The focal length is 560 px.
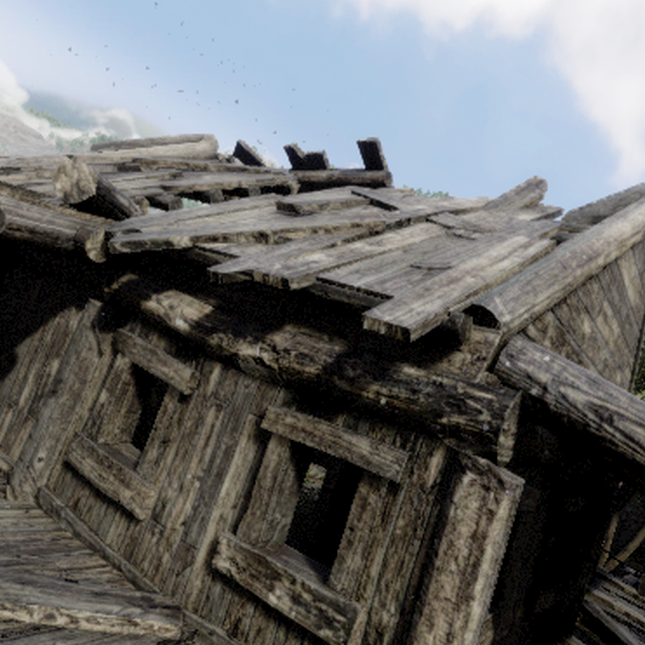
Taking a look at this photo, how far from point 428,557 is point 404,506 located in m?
0.40

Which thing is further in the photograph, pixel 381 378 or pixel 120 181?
pixel 120 181

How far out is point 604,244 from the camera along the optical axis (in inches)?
215

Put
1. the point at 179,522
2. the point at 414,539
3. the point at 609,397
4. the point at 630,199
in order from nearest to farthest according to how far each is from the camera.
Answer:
the point at 609,397 → the point at 414,539 → the point at 179,522 → the point at 630,199

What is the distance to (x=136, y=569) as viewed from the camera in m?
4.95

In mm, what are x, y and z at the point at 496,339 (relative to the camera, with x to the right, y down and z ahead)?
(1219, 128, 3814)

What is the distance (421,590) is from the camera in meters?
3.43

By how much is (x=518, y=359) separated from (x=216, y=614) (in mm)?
3136

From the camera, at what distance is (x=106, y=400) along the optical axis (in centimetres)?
593

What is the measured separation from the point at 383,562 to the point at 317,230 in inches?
123

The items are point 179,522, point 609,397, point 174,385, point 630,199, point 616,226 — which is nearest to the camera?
point 609,397

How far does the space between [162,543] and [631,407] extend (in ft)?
13.1

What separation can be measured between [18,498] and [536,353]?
539 centimetres

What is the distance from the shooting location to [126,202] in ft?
22.6

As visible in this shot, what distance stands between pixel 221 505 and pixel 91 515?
1.73 metres

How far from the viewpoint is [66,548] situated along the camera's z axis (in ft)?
17.1

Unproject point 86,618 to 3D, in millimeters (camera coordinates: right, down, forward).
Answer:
(-1748, 2194, 4015)

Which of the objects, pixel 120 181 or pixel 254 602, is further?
pixel 120 181

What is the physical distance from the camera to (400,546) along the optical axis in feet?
12.1

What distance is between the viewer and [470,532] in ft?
10.9

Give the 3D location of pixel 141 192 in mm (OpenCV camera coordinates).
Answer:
(-2391, -1689, 8048)

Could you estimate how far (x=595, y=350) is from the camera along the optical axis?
22.3 feet

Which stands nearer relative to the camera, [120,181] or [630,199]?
[630,199]
